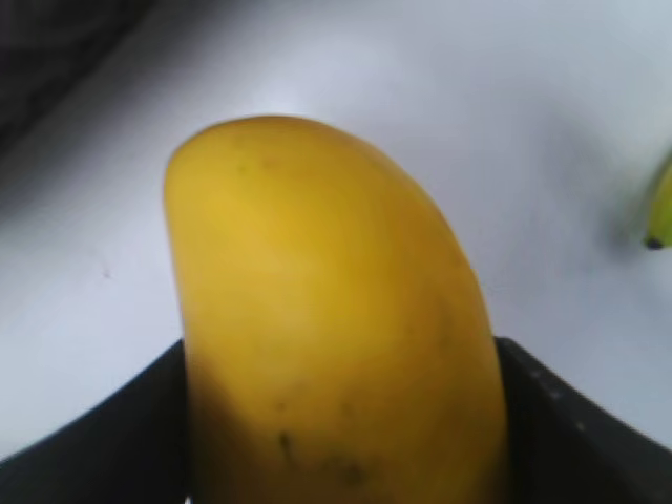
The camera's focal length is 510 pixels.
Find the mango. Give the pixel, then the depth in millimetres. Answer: [327, 315], 77 mm
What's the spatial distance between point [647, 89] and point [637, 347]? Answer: 96 mm.
